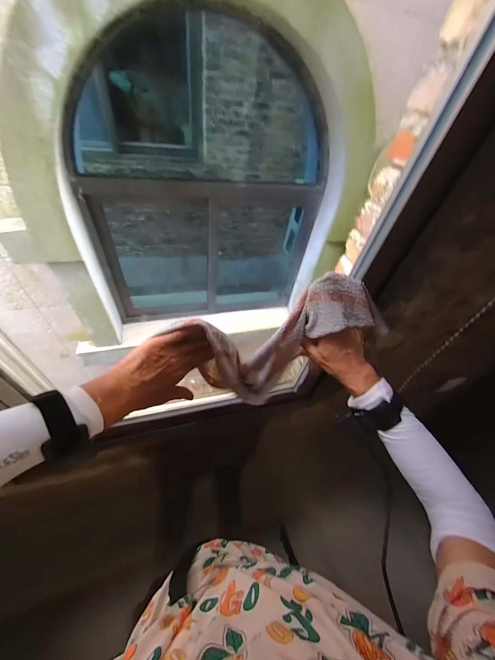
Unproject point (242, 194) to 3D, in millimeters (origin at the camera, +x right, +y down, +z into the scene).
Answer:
(-44, -1260, 2242)

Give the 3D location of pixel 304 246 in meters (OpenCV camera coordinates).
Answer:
(0.371, -0.536, 1.559)

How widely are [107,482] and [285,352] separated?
751 mm

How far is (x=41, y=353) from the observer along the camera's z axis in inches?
60.11

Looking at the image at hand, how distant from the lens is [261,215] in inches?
92.76

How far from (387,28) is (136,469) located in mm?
1732

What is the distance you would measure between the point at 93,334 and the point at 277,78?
2272 mm

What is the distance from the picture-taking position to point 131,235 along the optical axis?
7.191ft

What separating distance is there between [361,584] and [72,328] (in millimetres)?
1737

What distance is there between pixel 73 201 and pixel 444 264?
134.7 centimetres

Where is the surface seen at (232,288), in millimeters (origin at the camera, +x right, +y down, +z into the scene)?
(-163, -456, 2686)

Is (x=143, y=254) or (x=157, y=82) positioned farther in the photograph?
(x=143, y=254)

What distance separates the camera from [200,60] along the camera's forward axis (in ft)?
5.169

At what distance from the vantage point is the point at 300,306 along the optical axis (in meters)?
0.367

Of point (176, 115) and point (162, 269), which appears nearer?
point (176, 115)

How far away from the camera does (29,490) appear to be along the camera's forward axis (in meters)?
0.583

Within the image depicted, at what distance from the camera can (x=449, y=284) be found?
432 mm

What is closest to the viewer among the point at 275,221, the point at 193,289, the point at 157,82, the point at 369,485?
the point at 369,485

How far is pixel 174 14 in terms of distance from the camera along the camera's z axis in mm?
1451

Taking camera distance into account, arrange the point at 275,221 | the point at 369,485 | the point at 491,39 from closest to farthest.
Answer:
1. the point at 491,39
2. the point at 369,485
3. the point at 275,221

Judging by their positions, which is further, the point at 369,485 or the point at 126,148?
the point at 126,148

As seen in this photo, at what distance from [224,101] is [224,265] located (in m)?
1.242

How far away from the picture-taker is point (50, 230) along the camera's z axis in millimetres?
991
